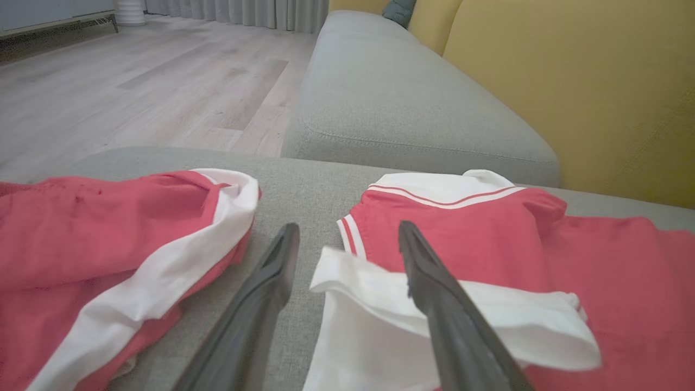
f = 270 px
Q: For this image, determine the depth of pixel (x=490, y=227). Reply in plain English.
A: Close to 0.209 m.
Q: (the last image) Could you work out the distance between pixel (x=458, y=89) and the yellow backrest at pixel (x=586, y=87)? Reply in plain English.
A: I'd say 0.259 m.
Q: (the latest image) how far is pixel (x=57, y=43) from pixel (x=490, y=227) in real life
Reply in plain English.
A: About 2.855 m, straight-line.
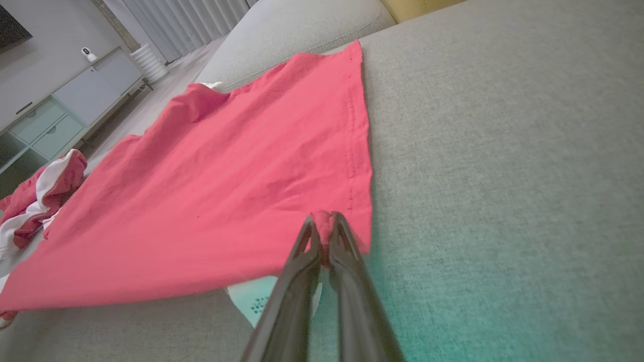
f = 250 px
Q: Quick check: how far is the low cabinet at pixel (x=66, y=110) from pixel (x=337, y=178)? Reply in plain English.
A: Straight line: 2.727 m.
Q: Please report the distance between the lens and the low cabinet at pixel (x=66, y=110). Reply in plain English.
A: 1.851 m.
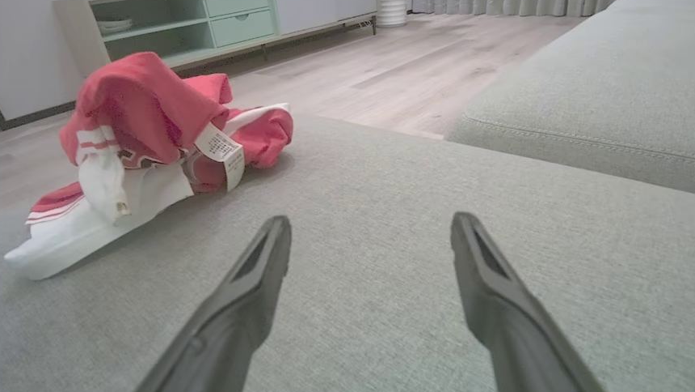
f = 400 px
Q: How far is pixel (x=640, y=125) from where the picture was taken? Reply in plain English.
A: About 0.438 m from the camera.
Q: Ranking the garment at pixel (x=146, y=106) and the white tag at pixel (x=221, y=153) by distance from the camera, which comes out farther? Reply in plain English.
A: The white tag is more distant.
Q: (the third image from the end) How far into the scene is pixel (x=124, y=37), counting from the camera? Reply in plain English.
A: It's roughly 2.008 m from the lens.
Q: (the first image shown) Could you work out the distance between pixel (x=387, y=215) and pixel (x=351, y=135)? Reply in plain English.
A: Around 0.270 m, point to point.
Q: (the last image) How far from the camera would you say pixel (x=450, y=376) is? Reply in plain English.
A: I'd estimate 0.164 m.
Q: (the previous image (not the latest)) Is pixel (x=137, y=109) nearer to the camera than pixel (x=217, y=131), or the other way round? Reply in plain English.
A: It's pixel (x=217, y=131).
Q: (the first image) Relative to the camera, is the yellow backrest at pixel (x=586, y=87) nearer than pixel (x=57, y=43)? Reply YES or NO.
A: YES.
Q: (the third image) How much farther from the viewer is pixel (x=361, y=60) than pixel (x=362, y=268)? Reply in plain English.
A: Around 2.144 m deeper.
